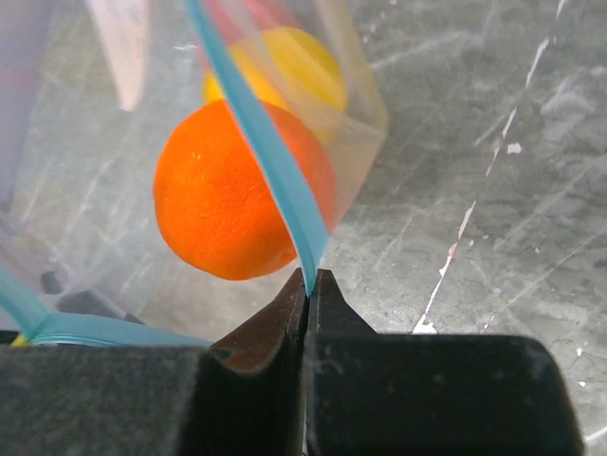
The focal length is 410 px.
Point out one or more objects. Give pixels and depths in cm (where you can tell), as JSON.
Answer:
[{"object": "zipper", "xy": [272, 161]}, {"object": "orange fruit", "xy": [215, 204], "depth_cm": 14.9}]

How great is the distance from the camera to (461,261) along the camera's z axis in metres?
0.247

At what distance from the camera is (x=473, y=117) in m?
0.243

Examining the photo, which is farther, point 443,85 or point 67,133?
point 67,133

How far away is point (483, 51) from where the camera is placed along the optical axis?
240 mm

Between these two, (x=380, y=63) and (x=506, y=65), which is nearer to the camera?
(x=506, y=65)

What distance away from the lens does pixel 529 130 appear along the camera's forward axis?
22.7cm

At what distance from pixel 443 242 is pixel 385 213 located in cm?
4.3

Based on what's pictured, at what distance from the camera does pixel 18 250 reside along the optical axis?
0.514 m

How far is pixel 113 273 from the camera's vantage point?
1.390ft

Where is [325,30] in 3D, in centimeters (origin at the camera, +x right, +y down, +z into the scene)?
(1.6, -14.0, 29.2)

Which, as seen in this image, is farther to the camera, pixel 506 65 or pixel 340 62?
pixel 340 62

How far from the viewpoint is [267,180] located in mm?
153

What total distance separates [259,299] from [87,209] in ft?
0.776

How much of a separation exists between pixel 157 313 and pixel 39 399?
0.381m

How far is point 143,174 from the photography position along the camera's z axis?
399mm

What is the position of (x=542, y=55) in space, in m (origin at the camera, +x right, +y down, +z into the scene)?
(0.136, -0.098, 0.223)
